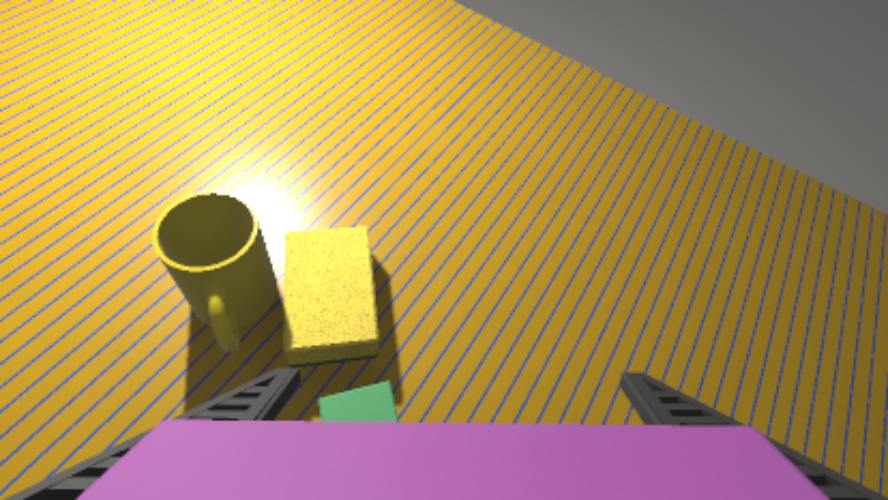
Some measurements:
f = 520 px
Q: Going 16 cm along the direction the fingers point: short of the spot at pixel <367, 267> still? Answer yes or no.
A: yes
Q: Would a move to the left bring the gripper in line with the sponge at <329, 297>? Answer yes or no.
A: yes
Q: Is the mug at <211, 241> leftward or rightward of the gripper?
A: left
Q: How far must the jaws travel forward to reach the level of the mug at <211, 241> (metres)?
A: 0.275 m
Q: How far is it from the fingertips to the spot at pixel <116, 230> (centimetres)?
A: 42.7 cm
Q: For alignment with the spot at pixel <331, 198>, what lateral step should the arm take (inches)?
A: 5.0 in left
